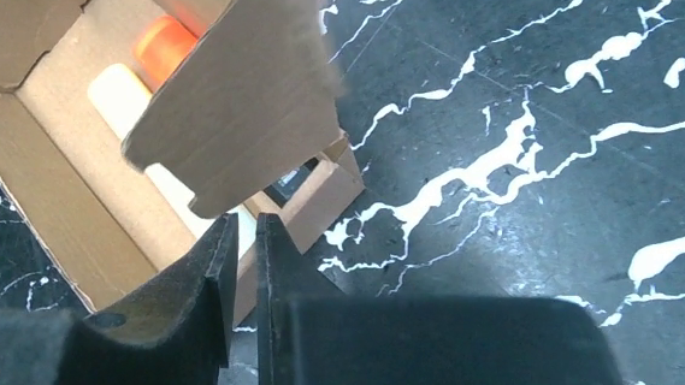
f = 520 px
1. To blur out the orange-capped marker located at (166, 43) for privacy, which half of the image can stay sharp, left or right?
Right.
2. If the two vertical halves of the frame changed places, would the orange-capped marker located at (166, 43) be found to the right of the centre line?
Yes.
